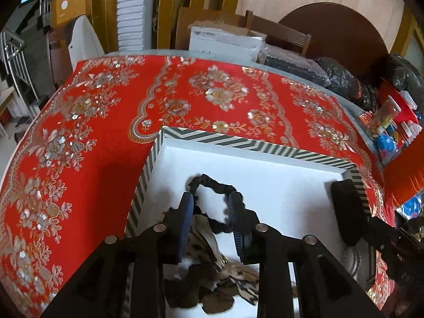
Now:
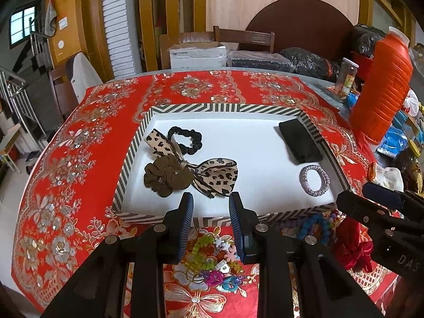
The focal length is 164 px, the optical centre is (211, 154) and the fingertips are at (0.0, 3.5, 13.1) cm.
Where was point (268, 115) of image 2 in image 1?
[322, 165]
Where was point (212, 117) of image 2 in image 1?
[254, 157]
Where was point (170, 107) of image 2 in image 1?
[193, 133]
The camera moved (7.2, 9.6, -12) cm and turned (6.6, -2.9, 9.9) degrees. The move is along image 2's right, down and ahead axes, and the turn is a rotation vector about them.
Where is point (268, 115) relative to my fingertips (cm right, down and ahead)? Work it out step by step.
Same point in image 1: (322, 165)
Lens distortion: too large to triangulate
Depth by eye ≈ 33.2 cm
Right of the camera ≈ 12.2 cm
Down from the camera ≈ -8.6 cm
Offset = (right, down, depth) − fingertips = (12.2, -8.6, 33.2) − (0.0, 3.5, 13.1) = (12.2, -12.1, 20.1) cm
Between the fingers? no
